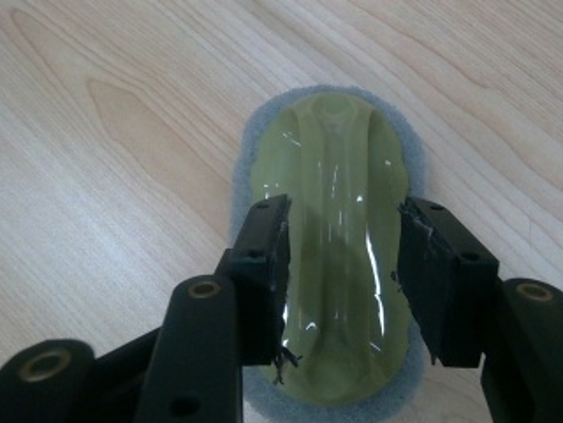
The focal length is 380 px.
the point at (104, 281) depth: 17.5 cm
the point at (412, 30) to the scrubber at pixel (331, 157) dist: 10.2 cm
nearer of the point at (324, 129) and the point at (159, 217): The point at (324, 129)
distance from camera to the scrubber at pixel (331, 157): 13.5 cm
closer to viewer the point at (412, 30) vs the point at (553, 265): The point at (553, 265)
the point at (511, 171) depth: 17.3 cm
